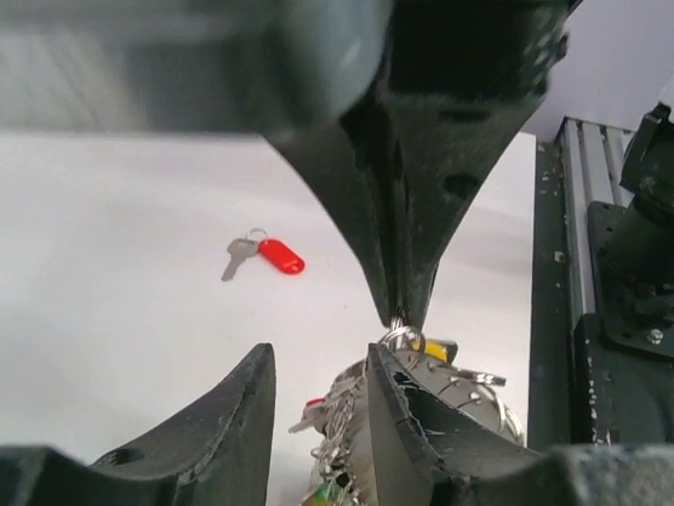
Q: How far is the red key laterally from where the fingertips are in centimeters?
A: left 4.0
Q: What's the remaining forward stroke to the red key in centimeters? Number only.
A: 22.4
